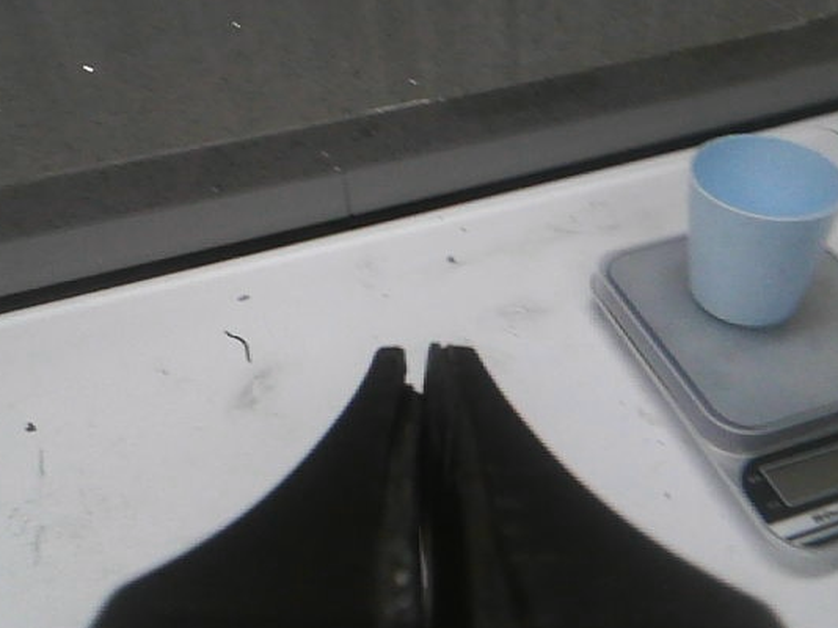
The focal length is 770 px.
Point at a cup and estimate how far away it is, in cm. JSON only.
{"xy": [768, 195], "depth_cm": 42.5}
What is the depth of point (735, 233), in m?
0.382
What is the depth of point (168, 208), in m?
0.524
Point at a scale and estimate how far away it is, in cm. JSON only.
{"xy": [807, 410], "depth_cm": 38.1}
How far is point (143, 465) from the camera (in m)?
0.421
